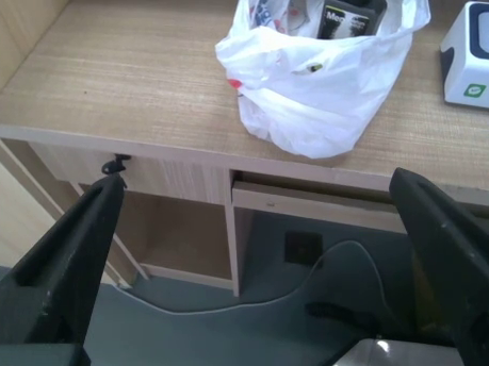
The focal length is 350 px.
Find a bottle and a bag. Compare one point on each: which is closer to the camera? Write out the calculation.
Bottle: pixel (352, 16), depth ≈ 35.3 cm
Bag: pixel (313, 84), depth ≈ 28.3 cm
Comparison: 28.3 < 35.3
Closer: bag
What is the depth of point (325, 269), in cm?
97.6
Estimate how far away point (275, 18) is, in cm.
44.5
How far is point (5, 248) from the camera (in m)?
0.807
